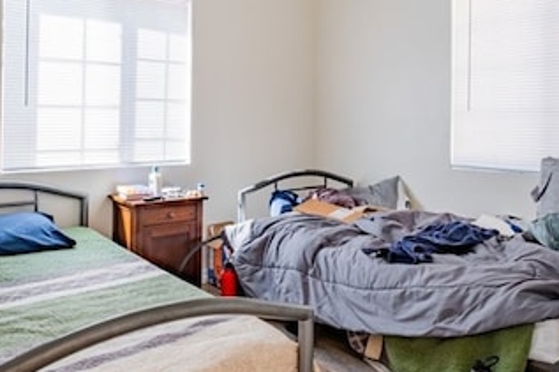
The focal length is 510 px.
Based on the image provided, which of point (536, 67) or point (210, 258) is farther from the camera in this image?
point (210, 258)

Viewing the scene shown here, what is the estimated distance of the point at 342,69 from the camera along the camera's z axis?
445 cm

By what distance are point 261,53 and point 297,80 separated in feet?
1.49

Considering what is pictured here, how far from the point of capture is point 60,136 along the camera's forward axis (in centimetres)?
335

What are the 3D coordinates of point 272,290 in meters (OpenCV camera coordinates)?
(-0.04, 0.58, 3.01)

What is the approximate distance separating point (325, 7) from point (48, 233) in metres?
3.08

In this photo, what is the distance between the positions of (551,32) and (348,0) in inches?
68.9

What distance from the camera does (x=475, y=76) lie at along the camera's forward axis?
357 cm

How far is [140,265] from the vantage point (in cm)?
255

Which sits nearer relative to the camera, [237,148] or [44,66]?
[44,66]

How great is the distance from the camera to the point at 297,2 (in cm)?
452

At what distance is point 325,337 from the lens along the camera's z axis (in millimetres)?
3178

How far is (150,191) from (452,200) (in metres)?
2.15

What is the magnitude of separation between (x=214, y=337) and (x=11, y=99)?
2.28 m

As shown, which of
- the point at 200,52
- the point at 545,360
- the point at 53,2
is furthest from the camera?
the point at 200,52

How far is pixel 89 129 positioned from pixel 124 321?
2.62 meters

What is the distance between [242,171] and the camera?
4.30 metres

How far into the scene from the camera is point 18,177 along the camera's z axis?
320 centimetres

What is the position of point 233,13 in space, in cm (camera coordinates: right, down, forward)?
(-39, -145, 409)

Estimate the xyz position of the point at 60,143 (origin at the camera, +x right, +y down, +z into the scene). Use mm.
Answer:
(-1460, -293, 3357)

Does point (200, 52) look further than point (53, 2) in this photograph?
Yes

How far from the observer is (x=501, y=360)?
6.98ft

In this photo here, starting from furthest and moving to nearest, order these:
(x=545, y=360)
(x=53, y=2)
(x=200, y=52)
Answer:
(x=200, y=52)
(x=53, y=2)
(x=545, y=360)
